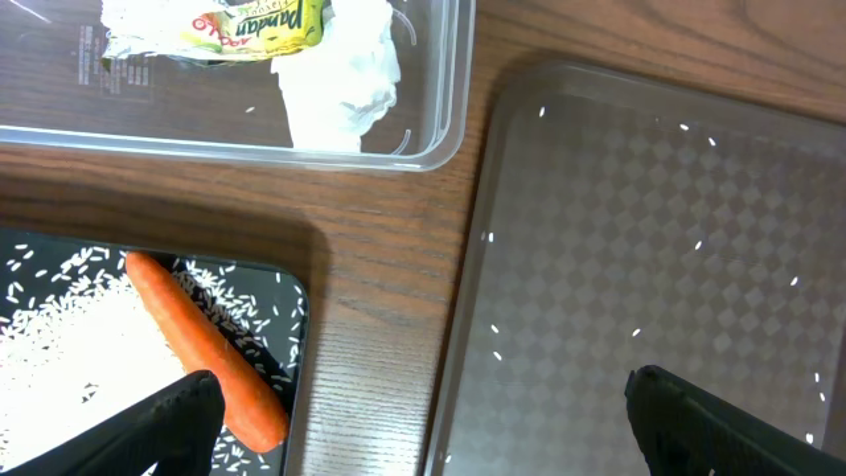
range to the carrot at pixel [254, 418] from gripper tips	193 mm
